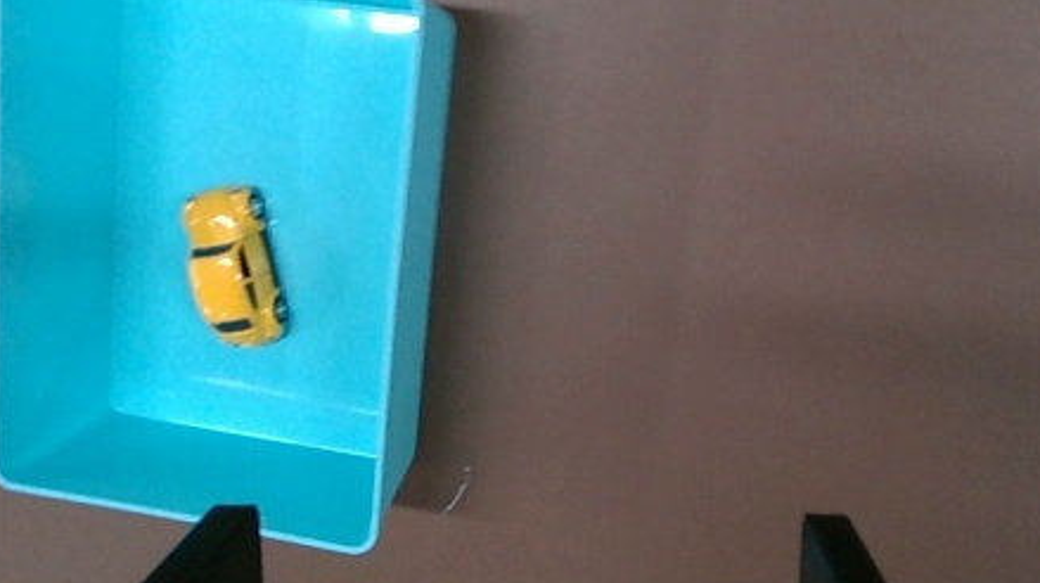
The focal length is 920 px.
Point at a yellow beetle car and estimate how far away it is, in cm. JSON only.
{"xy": [238, 292], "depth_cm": 57.7}
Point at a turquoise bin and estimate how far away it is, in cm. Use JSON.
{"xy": [159, 79], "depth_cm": 59.6}
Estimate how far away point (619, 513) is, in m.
0.607
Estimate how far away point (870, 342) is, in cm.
57.1
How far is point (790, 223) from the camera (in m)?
0.565
